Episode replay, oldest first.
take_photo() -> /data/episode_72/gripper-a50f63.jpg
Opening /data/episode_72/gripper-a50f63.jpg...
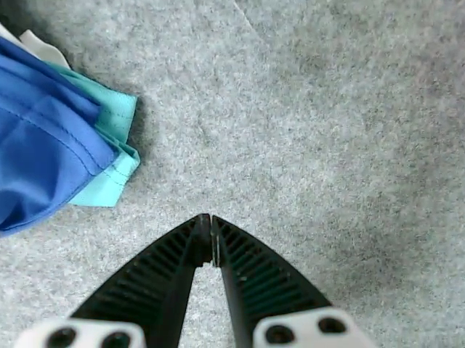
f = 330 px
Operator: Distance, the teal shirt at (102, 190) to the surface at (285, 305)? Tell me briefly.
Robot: 5.7 inches or so.
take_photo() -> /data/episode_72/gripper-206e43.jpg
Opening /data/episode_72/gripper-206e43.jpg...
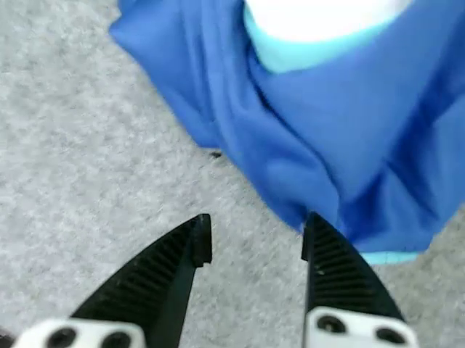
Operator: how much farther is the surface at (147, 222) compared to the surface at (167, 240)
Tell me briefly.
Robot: Just about 3.8 inches.
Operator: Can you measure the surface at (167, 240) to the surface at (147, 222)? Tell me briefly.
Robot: Roughly 4.0 inches.
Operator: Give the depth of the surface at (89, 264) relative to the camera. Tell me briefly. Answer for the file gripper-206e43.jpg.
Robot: Close to 8.8 inches.
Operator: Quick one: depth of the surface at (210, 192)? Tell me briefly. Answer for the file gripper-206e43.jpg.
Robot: Depth: 7.9 inches.
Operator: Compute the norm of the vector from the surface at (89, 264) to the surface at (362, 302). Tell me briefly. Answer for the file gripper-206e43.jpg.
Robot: Close to 7.5 inches.
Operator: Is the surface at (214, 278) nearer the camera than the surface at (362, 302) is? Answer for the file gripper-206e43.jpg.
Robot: No.
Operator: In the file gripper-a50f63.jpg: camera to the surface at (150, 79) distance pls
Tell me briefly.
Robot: Roughly 7.3 inches.
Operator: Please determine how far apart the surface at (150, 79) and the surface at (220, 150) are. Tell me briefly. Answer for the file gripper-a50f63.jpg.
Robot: ~2.3 inches
